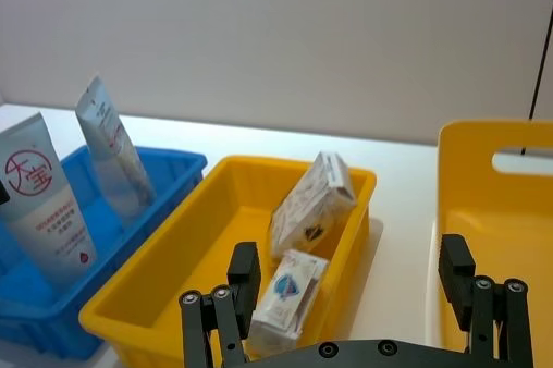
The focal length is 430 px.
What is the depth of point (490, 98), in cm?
56.8
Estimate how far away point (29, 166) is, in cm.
33.5
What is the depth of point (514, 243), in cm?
45.3
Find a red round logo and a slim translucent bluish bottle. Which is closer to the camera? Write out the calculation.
Red round logo: pixel (29, 173), depth ≈ 33.7 cm
Slim translucent bluish bottle: pixel (113, 146), depth ≈ 41.5 cm
Compare the depths: 33.7 < 41.5
Answer: red round logo
